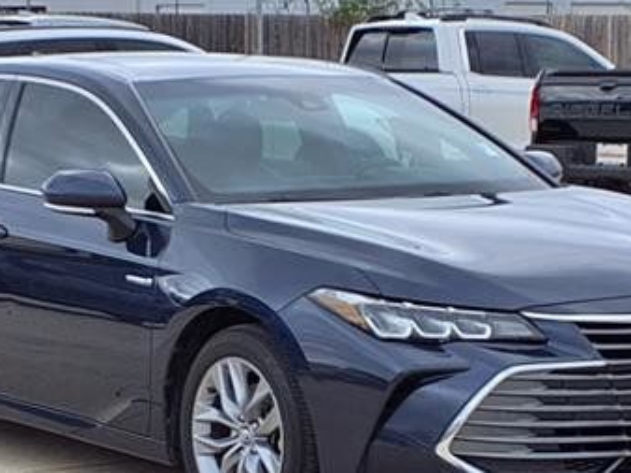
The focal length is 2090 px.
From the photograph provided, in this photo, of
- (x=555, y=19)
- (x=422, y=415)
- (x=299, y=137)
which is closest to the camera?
(x=422, y=415)

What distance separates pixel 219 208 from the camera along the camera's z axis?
725 cm

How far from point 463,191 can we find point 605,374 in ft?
4.94

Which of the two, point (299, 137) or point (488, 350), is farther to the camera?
point (299, 137)

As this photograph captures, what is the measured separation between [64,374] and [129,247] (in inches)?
23.5

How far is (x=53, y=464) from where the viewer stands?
8223 mm

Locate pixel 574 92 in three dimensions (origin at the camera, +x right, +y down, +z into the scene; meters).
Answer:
(2.01, -1.12, 16.33)

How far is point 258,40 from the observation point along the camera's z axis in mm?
33687

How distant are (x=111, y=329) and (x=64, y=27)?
35.4ft

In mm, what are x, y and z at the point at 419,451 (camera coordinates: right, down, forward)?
(318, 658, 6391)

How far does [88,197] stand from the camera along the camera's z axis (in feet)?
24.2

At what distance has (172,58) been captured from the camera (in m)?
8.54

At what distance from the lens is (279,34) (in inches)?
1651

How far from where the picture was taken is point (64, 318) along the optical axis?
7.64 meters

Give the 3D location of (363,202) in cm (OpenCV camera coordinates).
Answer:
(17, -12, 743)

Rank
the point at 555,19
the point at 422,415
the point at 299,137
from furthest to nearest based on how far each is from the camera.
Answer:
the point at 555,19, the point at 299,137, the point at 422,415

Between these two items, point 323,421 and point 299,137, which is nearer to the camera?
point 323,421

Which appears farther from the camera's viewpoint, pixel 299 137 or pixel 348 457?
pixel 299 137

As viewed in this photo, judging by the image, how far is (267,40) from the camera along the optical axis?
4181cm

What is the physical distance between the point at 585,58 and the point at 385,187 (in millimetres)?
13545

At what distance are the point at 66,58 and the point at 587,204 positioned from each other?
7.27ft

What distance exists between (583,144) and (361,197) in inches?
352

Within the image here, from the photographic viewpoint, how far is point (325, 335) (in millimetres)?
6546
